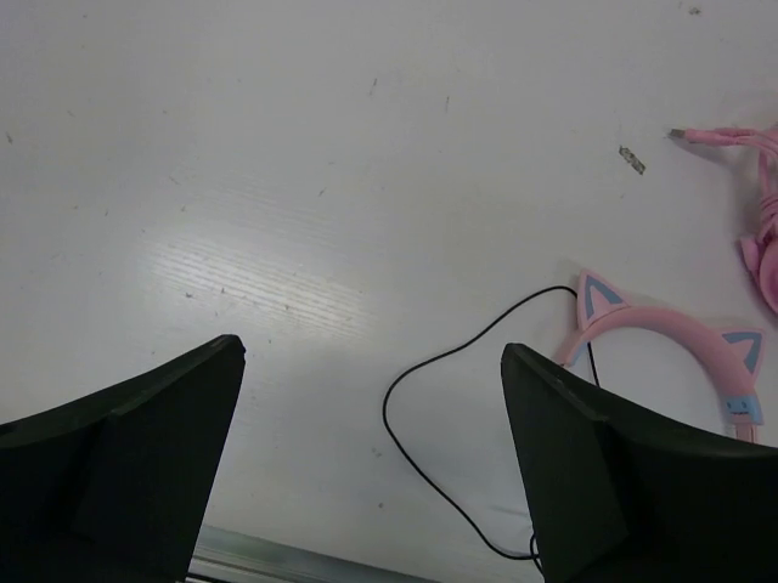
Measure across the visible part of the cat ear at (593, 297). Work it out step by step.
Physical size ≈ 3.9 cm
Edge pixels: (581, 273), (604, 316)
Size in pixels = √((604 - 581)² + (316 - 273)²) = 49 px
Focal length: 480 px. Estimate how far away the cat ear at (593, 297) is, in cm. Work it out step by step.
Depth = focal length · physical size / size in pixels = 480 · 3.9 / 49 = 38.2 cm
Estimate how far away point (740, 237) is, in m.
0.43
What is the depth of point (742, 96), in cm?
44.4
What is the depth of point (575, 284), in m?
0.41
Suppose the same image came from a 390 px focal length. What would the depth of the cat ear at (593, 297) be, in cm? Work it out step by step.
Depth = focal length · physical size / size in pixels = 390 · 3.9 / 49 = 31.0 cm
